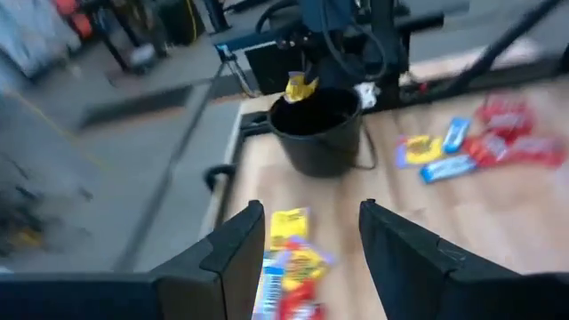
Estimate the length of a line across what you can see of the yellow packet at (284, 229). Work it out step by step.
Actual span ≈ 6.9 cm
Edges: (270, 229), (308, 229)
Span in pixels = 308 − 270 = 38 px
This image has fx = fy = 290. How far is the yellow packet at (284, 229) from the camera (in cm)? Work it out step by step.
Depth = focal length × actual span ÷ span in pixels = 290 × 6.9 ÷ 38 = 52.7 cm
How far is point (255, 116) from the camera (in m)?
0.774
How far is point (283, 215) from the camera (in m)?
0.532
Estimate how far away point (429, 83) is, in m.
0.662
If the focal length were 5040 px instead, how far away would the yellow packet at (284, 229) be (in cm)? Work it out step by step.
Depth = focal length × actual span ÷ span in pixels = 5040 × 6.9 ÷ 38 = 915.2 cm
